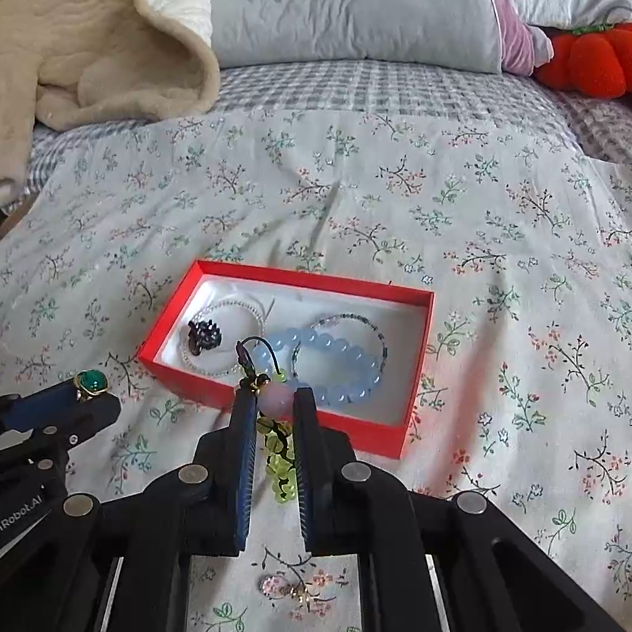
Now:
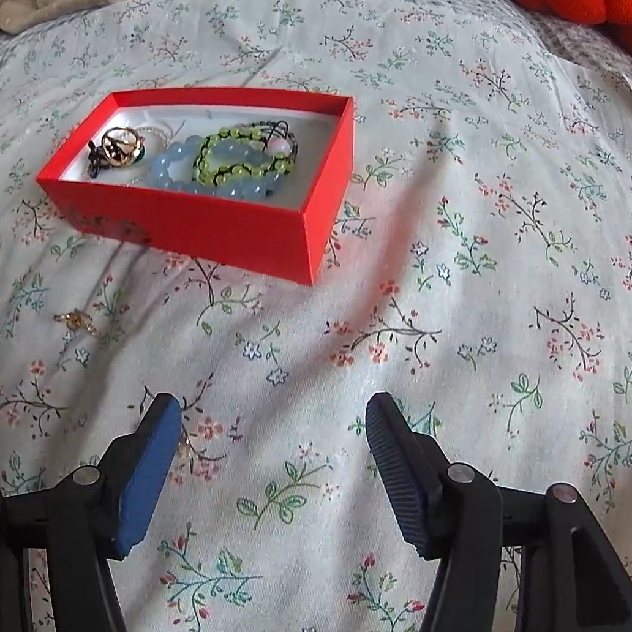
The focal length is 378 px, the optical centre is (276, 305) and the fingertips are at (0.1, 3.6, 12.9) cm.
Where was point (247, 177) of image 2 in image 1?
[351, 381]
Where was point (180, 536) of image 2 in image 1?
out of view
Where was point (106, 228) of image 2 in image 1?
[205, 398]
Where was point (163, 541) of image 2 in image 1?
out of view
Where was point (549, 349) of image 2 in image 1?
[584, 485]
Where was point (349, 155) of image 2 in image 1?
[427, 338]
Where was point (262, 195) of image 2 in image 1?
[366, 398]
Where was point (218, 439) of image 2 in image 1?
[329, 585]
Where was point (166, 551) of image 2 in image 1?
out of view
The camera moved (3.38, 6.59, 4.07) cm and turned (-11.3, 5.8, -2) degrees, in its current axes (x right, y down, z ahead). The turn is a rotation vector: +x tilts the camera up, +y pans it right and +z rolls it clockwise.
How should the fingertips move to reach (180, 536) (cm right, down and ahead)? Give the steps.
In image 1: out of view, so can't triangulate
Estimated depth ≈ 13.8 cm
Right of the camera ≈ -4.2 cm
Down from the camera ≈ 10.0 cm
From the fingertips = (right, down, depth) - fingertips = (-4.2, 10.0, 13.8) - (0.1, 3.6, 12.9) = (-4.3, 6.4, 0.9) cm
Is that point where the fingertips would close? no
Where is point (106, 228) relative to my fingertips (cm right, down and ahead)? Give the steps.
In image 1: (205, 398)
Lens distortion: too large to triangulate
Estimated depth ≈ 22.6 cm
Right of the camera ≈ -11.1 cm
Down from the camera ≈ -5.1 cm
From the fingertips = (right, down, depth) - fingertips = (-11.1, -5.1, 22.6) - (0.1, 3.6, 12.9) = (-11.2, -8.7, 9.7) cm
Is that point where the fingertips would close? no
